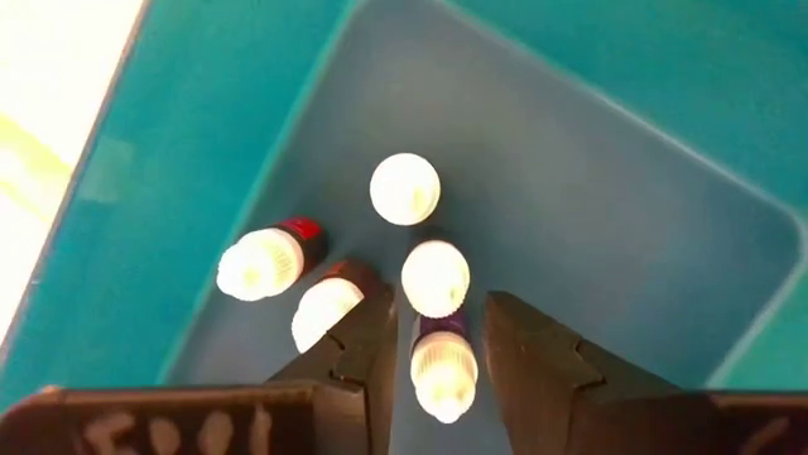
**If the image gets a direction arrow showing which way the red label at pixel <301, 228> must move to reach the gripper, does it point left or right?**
Right.

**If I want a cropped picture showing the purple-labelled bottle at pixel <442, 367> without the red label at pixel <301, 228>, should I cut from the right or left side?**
Left.

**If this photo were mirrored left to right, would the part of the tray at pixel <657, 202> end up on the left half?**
Yes.

